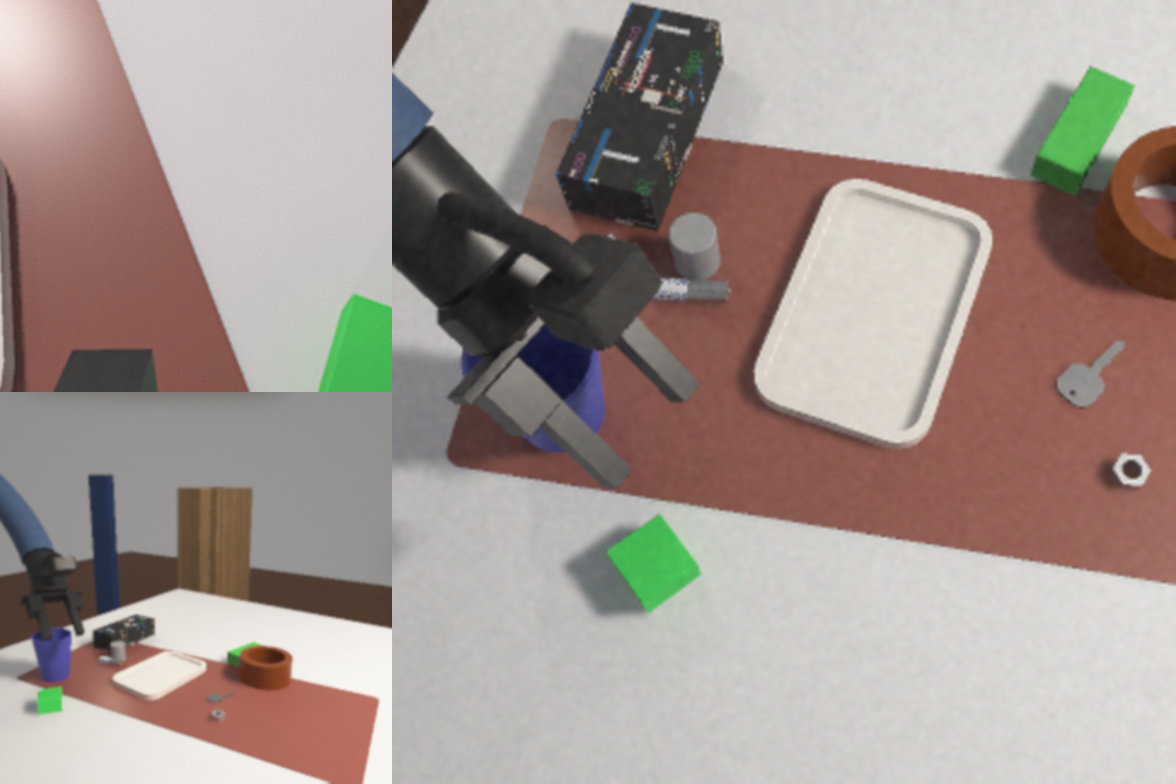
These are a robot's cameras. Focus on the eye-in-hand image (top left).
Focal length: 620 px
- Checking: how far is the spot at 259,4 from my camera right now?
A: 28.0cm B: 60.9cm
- A
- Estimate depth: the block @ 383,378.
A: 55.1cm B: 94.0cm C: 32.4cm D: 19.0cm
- D
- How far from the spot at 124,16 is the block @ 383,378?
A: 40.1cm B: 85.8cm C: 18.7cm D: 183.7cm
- C
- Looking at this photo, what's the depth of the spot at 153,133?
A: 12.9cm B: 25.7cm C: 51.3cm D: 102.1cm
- B
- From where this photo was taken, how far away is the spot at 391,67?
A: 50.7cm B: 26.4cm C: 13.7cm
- B
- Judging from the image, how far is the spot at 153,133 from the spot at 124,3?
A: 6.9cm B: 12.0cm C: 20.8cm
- A
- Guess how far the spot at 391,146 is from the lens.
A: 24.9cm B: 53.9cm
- A
